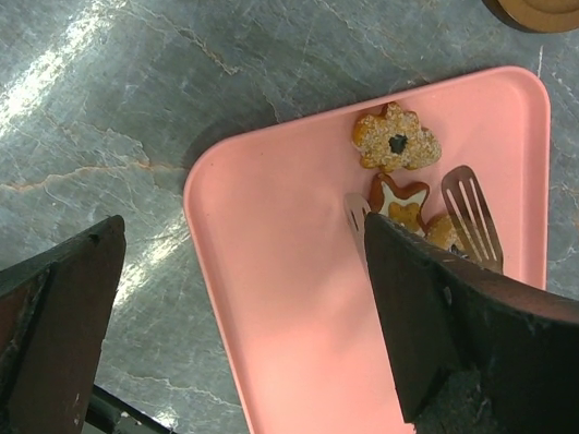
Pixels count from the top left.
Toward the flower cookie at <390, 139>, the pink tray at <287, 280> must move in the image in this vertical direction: up.
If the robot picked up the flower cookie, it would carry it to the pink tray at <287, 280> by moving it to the left in the frame.
